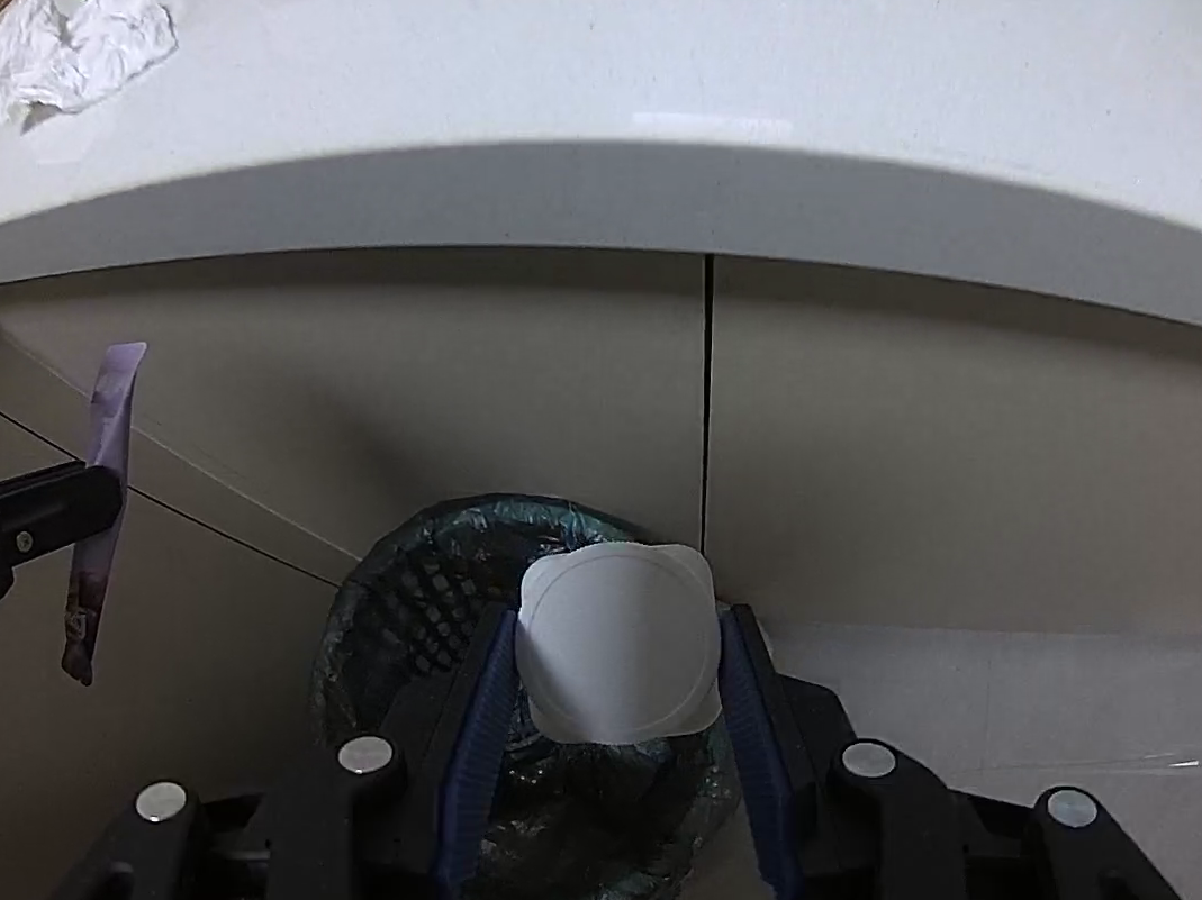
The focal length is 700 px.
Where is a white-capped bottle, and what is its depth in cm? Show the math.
Pixel: (616, 642)
Endpoints: (617, 543), (617, 745)
Span in the image = 745 - 543 = 202 px
Actual span: about 3.6 cm
Depth = focal length * actual span / span in the image = 700 * 3.6 / 202 = 12.5 cm
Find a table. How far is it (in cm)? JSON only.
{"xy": [607, 97], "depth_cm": 13.8}
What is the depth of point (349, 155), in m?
0.144
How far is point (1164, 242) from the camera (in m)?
0.121
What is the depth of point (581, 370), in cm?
27.6
